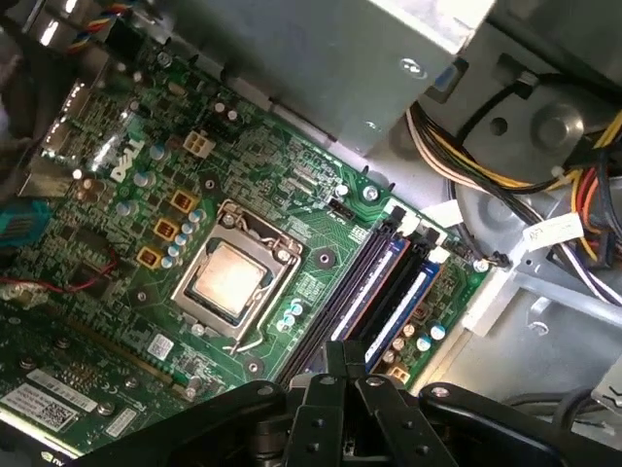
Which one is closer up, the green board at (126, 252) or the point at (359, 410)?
The point at (359, 410) sits closer.
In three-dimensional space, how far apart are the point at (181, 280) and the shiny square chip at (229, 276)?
It's about 2.8 centimetres.
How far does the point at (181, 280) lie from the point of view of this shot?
Estimated at 21.2 centimetres.
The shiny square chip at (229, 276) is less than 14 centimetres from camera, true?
No
